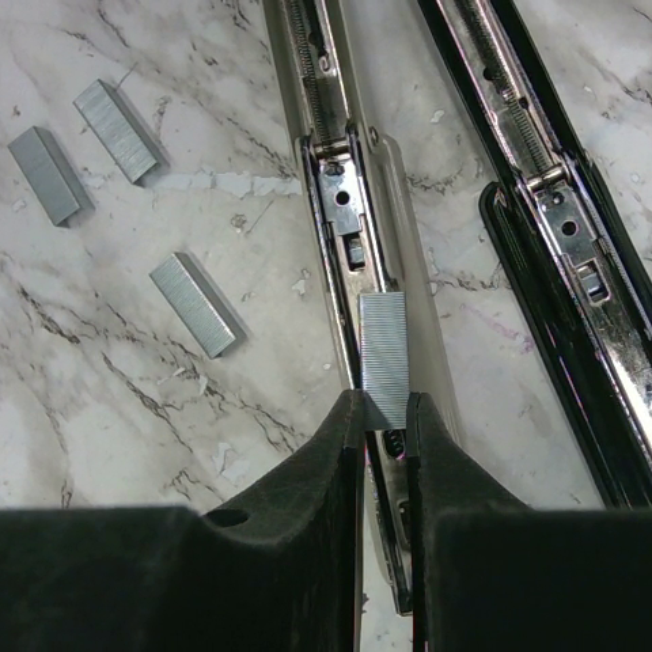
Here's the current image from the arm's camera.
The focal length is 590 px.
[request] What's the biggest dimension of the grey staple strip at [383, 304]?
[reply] 3.6 centimetres.
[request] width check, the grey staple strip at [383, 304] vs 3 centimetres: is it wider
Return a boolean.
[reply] False
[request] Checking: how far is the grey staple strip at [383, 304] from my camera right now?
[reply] 15.3 centimetres.
